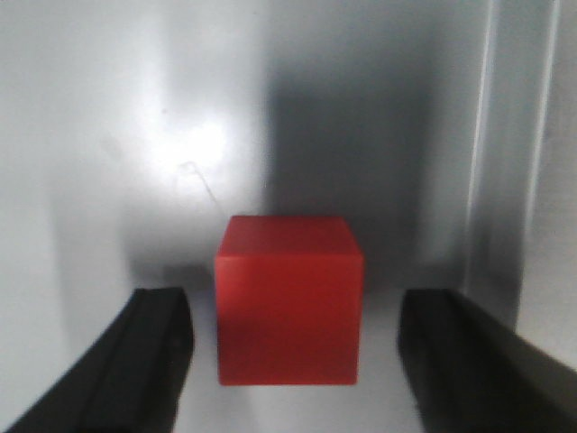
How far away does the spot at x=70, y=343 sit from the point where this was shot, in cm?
15.3 centimeters
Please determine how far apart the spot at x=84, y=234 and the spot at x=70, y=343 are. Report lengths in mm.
41 millimeters
